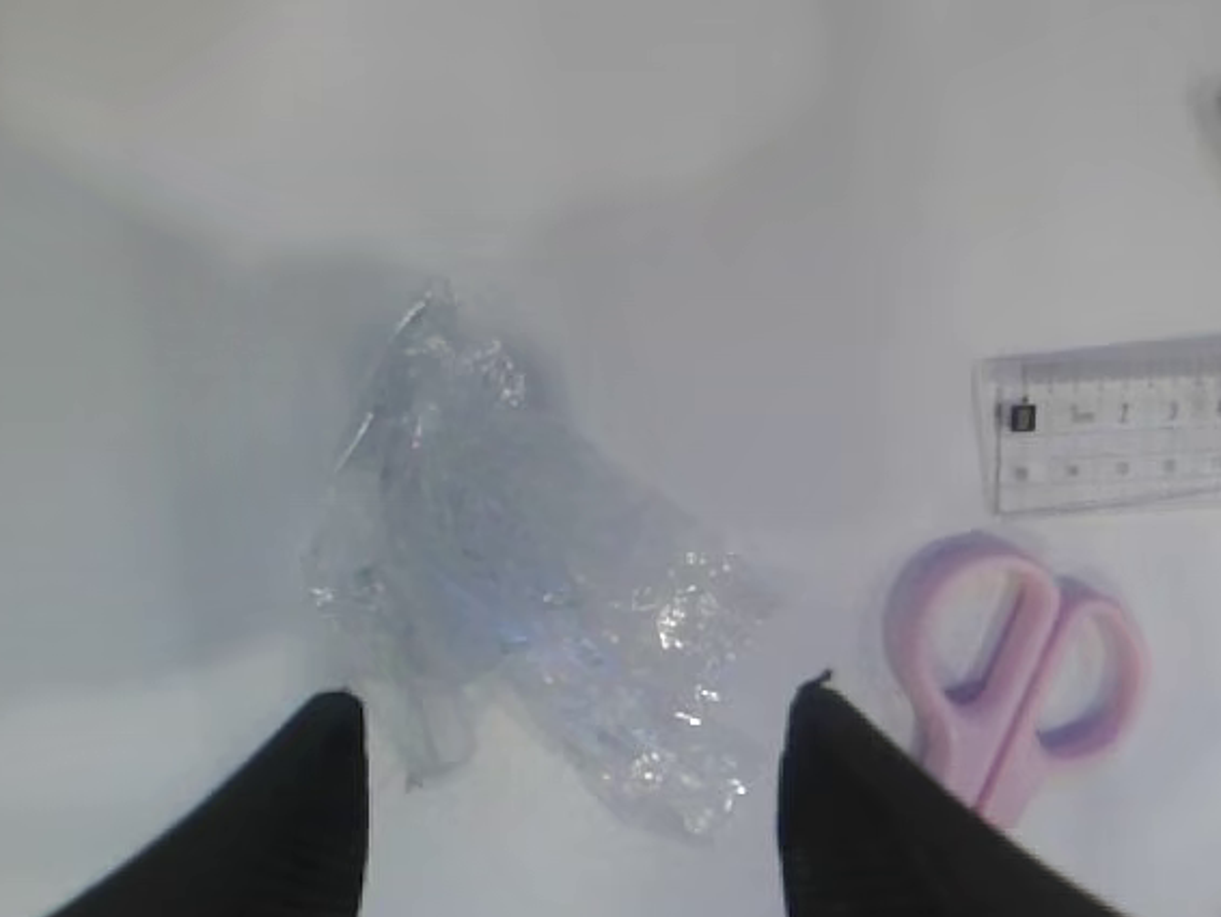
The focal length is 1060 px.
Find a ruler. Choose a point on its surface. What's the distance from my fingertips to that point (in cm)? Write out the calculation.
Where the fingertips would meet: pixel (577, 762), depth ≈ 12.0 cm
Ruler: pixel (1120, 426), depth ≈ 19.0 cm
Ahead = object depth - fingertip depth = 19.0 - 12.0 = 7.0 cm
Right of the fingertips ≈ 9.7 cm
Down from the fingertips ≈ -4.2 cm
Total distance = sqrt(ahead^2 + right^2 + down^2) = sqrt(7.0^2 + 9.7^2 + (-4.2)^2) = 12.7 cm
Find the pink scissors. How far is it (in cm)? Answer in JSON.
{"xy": [991, 754], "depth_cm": 18.7}
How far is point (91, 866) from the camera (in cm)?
15.5
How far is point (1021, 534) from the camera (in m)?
0.188
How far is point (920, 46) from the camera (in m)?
0.178
